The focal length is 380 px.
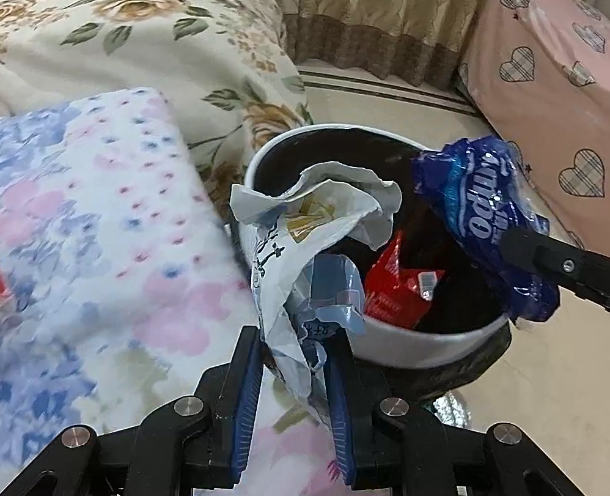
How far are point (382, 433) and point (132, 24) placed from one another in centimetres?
67.7

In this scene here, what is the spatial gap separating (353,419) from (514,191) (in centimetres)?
13.6

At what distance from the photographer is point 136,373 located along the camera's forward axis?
0.555 ft

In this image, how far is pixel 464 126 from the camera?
160.2cm

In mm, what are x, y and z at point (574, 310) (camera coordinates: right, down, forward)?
(866, 205, 972)

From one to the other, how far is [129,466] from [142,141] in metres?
0.284

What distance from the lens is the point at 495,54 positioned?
143.9 cm

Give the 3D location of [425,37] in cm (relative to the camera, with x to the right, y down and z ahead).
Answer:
(61.8, -105.2, 161.8)

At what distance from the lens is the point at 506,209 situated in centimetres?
15.9

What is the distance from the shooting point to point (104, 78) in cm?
53.8

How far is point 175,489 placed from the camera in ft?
0.172

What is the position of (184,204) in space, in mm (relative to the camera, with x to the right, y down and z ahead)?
(-83, -30, 250)

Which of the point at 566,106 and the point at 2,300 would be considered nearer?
the point at 2,300

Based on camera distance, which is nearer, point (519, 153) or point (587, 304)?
point (587, 304)

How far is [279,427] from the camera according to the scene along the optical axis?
0.539 feet

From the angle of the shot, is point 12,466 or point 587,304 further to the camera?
point 587,304

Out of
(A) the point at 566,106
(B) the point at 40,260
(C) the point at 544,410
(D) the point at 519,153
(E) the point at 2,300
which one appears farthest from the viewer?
(D) the point at 519,153

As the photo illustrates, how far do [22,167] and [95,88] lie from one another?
15.18 inches

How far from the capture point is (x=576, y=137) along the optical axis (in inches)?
43.23

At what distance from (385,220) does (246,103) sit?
0.553 m

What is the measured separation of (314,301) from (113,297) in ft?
0.466

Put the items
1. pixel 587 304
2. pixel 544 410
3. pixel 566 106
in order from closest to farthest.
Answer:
1. pixel 544 410
2. pixel 587 304
3. pixel 566 106

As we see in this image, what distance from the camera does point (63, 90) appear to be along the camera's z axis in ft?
1.727
